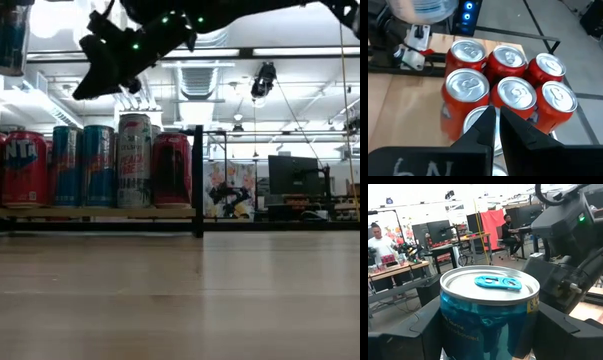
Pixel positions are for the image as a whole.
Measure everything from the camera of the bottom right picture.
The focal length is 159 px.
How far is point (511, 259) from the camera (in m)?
5.076
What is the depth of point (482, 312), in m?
0.066
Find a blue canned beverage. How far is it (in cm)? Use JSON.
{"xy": [488, 308], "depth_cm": 6.6}
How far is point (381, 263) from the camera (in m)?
2.836
